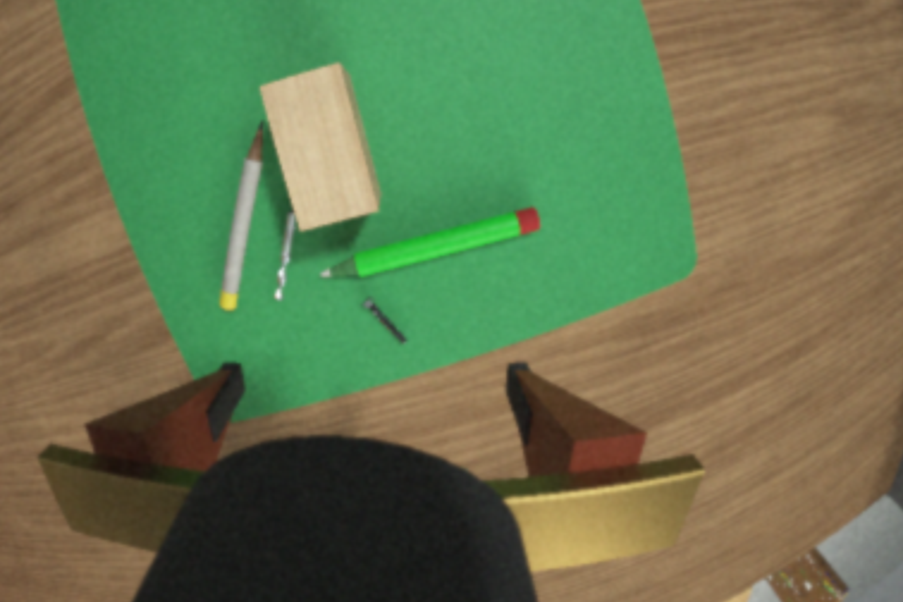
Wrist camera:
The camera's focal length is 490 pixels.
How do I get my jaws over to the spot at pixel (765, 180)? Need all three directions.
Right 286 millimeters, then up 39 millimeters, then forward 195 millimeters.

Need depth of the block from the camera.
236 millimeters.

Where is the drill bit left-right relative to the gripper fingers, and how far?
Left 67 millimeters.

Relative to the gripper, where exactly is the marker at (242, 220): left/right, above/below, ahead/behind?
Left 92 millimeters, then up 8 millimeters, then forward 171 millimeters.

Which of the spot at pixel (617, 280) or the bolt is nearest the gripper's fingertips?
The bolt.

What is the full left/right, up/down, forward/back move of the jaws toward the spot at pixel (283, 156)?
Left 52 millimeters, then up 51 millimeters, then forward 124 millimeters.

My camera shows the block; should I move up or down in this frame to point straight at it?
Up.

